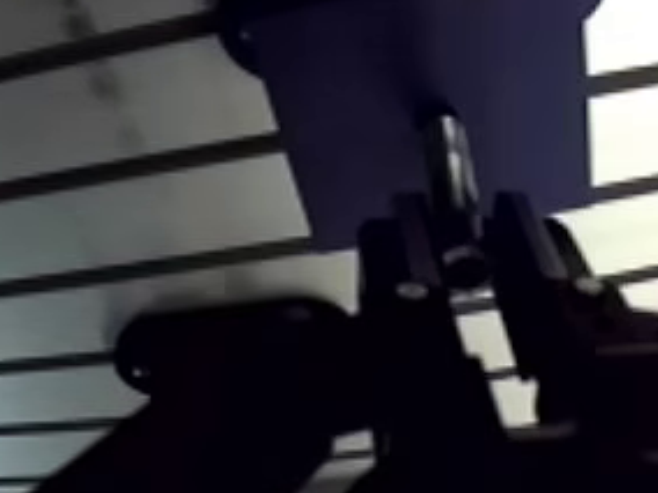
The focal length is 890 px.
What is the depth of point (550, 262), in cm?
14.8
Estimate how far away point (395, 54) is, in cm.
19.8
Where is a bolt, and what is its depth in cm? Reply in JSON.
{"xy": [446, 156], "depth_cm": 18.9}
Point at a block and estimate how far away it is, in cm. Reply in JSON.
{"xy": [427, 21], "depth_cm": 19.3}
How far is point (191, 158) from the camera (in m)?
0.31
